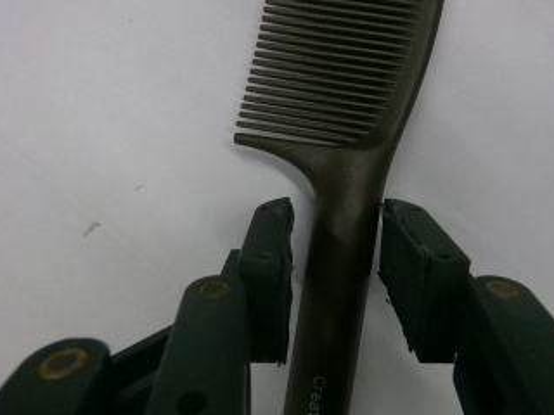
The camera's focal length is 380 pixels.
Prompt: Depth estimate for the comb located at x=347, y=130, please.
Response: 94mm

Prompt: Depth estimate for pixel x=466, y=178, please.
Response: 114mm

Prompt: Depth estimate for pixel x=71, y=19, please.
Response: 117mm

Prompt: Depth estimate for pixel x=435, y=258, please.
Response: 68mm

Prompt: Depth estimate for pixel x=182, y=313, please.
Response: 62mm

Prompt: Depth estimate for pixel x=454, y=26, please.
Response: 112mm

